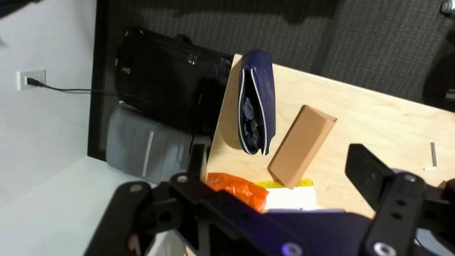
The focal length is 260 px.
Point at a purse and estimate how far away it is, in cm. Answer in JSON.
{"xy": [264, 96], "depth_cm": 43.5}
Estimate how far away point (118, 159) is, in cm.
133.2
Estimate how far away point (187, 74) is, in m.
1.13
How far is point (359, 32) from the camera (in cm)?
112.4
